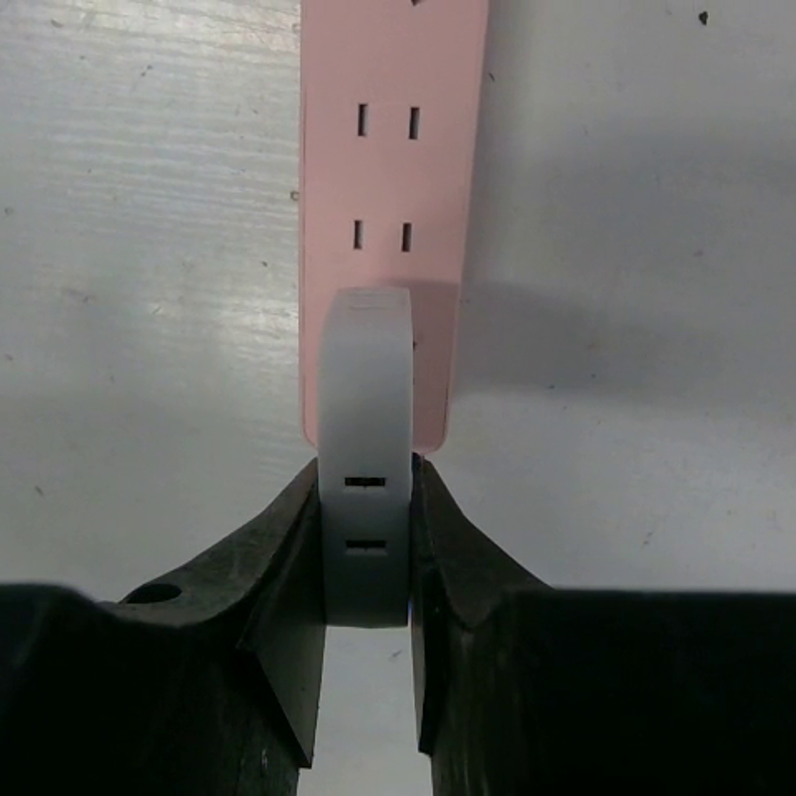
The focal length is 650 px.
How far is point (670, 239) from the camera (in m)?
0.198
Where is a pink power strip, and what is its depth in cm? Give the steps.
Pixel: (390, 67)
Opposite edges: (302, 224), (466, 226)
Span in the image = √((466 − 302)² + (226 − 224)²) = 164 px
Real span ≈ 4.3 cm
Depth = focal length × real span / span in the image = 650 × 4.3 / 164 = 17.0 cm
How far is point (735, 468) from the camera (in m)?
0.227
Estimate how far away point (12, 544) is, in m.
0.244
